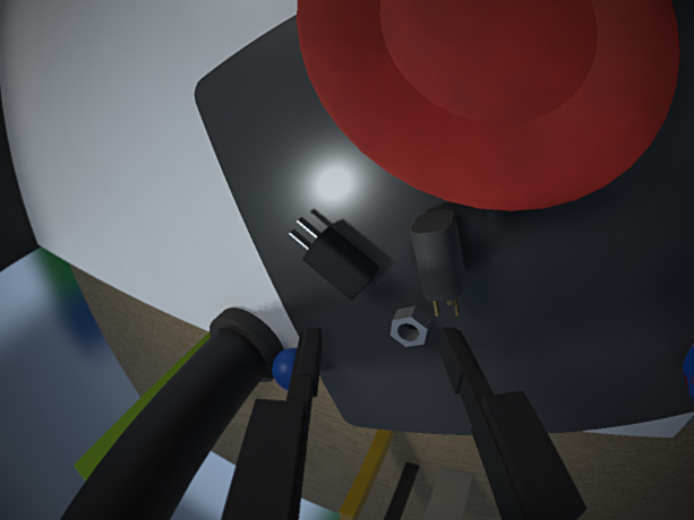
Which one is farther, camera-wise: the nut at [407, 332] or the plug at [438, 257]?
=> The nut.
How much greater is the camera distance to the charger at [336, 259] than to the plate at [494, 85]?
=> 0.072 meters.
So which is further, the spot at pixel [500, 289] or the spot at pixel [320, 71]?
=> The spot at pixel [500, 289].
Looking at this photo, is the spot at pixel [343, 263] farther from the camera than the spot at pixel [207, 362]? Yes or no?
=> No.
